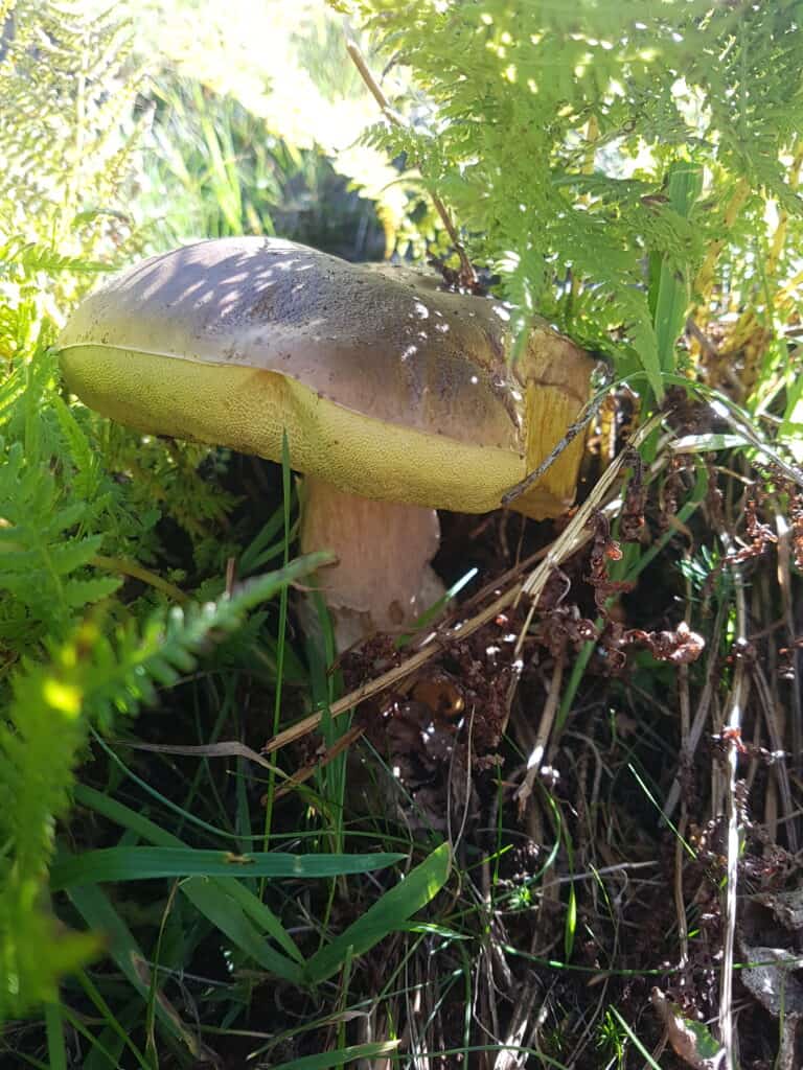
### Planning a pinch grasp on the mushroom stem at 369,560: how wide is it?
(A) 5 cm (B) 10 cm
A

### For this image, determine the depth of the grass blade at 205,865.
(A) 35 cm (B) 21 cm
B

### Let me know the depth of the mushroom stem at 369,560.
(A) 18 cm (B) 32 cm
B

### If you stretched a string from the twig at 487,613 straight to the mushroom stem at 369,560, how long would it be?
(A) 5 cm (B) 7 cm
A

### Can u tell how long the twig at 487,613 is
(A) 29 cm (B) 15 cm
B

